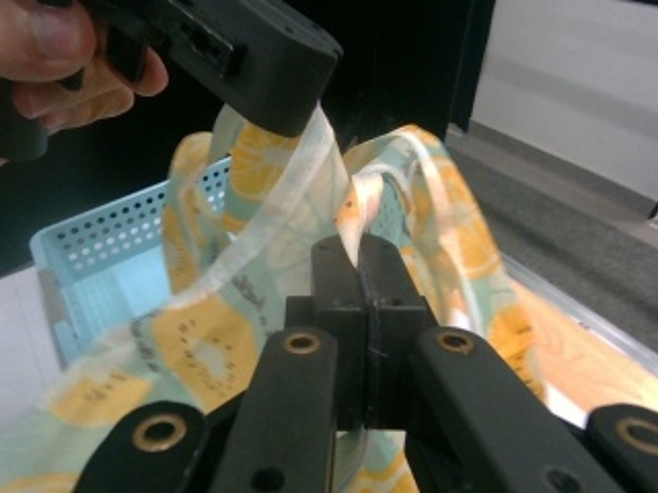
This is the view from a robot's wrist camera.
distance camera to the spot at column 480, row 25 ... 171 cm
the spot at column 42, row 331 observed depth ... 48 cm
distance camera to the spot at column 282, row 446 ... 5 cm
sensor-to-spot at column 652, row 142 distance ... 144 cm
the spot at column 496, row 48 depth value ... 172 cm
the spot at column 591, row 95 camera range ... 152 cm
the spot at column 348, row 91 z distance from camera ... 152 cm
